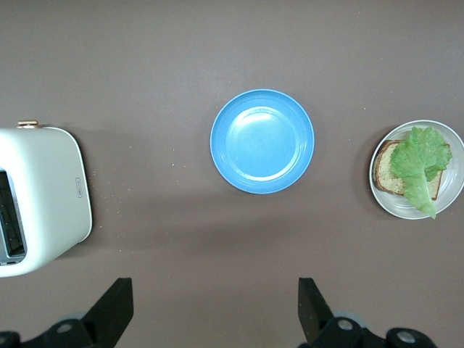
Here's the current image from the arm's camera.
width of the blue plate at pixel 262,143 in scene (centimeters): 19.9
